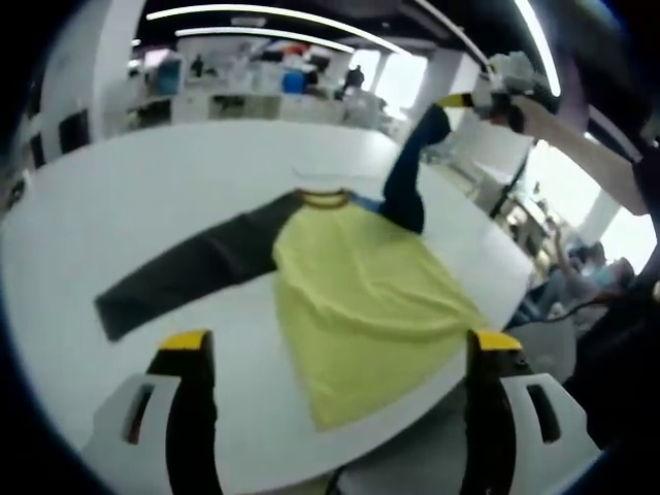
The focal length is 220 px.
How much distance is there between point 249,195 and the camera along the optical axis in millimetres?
444

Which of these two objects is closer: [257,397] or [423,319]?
[257,397]

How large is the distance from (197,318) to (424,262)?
0.416m

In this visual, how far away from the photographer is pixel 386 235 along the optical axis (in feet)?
1.507

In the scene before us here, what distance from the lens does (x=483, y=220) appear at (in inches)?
28.57

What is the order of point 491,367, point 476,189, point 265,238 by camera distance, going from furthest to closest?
1. point 476,189
2. point 265,238
3. point 491,367

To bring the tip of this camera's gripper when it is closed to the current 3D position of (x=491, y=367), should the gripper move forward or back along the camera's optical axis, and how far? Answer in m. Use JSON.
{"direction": "back", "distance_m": 0.061}

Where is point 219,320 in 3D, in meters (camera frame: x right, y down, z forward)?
(-0.153, 0.101, 0.239)

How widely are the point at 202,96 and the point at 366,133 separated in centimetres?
171.2

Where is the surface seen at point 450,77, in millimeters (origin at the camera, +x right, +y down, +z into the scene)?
(2184, -3190, 2960)

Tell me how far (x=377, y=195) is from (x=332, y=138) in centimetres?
46.4

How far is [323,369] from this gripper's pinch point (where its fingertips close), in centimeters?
14.9

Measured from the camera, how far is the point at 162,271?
0.825 feet

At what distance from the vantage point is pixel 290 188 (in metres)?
0.505

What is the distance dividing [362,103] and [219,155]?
218.7cm

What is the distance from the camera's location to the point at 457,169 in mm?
4292

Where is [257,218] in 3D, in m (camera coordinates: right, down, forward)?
(-0.153, -0.044, 0.394)

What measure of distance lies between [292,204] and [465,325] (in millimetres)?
417

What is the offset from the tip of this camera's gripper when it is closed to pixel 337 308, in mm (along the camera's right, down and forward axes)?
(2, 43, 171)

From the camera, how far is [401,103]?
424.9 centimetres

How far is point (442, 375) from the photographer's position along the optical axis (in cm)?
25.6

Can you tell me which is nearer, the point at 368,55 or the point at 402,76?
the point at 402,76

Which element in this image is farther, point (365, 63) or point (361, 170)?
point (365, 63)

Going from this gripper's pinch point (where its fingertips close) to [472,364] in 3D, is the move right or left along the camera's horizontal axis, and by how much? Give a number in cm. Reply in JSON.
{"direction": "right", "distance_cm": 6.6}

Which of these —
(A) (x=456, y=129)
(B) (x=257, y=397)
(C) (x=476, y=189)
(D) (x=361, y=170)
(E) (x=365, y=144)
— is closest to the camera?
(B) (x=257, y=397)

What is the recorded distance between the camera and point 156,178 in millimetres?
396

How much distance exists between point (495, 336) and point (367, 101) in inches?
102.08
